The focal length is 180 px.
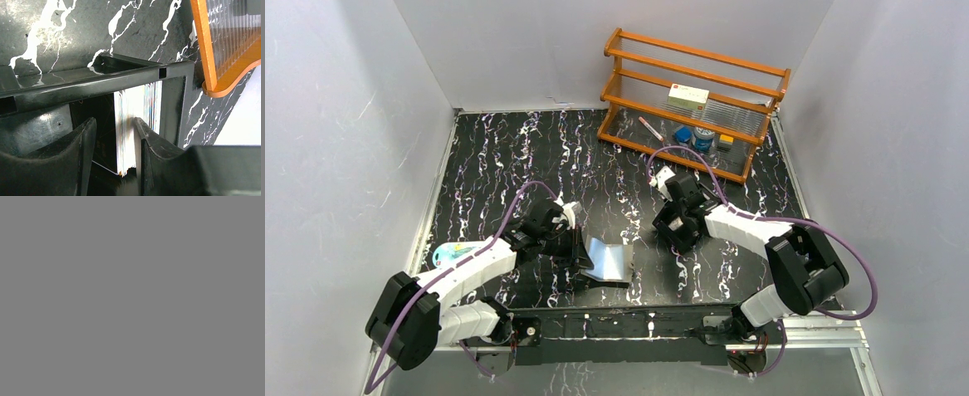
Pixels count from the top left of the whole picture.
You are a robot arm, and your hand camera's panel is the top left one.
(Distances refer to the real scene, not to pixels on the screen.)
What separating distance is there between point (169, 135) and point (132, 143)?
3.5 centimetres

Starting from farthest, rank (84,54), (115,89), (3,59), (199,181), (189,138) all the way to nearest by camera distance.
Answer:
(189,138)
(84,54)
(3,59)
(115,89)
(199,181)

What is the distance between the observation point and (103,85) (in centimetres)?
9.6

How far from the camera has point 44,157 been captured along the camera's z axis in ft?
0.202

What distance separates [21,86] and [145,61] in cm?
8.7

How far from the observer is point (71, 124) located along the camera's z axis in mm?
176

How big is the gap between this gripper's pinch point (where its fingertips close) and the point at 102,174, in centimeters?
5.3

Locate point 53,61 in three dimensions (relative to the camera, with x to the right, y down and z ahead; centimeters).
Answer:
(-6.6, -3.1, 14.8)

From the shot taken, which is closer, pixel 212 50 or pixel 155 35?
pixel 155 35

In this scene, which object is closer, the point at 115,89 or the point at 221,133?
the point at 115,89

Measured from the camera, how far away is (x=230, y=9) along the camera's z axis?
10.73 inches

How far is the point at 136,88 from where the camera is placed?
129 millimetres

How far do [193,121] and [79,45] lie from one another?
0.788ft

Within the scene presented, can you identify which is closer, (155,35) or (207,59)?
(155,35)

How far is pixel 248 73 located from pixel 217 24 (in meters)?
0.196

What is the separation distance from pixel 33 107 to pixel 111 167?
9.8 centimetres

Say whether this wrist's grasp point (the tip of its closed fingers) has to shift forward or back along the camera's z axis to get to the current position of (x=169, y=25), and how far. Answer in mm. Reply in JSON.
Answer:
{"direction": "forward", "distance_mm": 66}

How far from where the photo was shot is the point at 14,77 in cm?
10.2

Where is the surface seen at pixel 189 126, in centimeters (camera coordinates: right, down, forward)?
(10.2, 5.0, 31.2)

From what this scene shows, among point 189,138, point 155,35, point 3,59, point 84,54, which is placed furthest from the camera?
point 189,138

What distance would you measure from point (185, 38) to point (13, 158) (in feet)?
0.791

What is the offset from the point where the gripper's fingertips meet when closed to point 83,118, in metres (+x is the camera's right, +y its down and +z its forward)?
(-0.029, 0.000, 0.009)

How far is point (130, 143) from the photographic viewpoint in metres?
0.148

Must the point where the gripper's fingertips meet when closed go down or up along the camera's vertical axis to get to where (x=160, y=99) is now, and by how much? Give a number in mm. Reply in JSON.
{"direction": "up", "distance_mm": 18}

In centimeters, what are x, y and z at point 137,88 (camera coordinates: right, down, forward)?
(0.5, -0.7, 13.0)

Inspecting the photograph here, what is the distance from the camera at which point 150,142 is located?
0.088 metres

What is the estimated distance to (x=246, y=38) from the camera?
31.1cm
